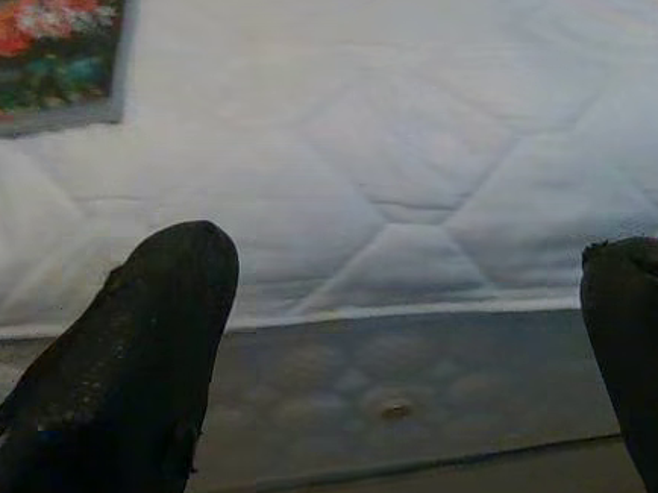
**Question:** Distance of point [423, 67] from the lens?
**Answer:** 45.5 cm

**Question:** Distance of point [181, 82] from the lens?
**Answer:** 45.2 cm

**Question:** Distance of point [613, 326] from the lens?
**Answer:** 8.9 cm

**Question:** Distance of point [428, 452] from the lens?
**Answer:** 55.3 cm

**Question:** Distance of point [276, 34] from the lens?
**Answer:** 49.3 cm

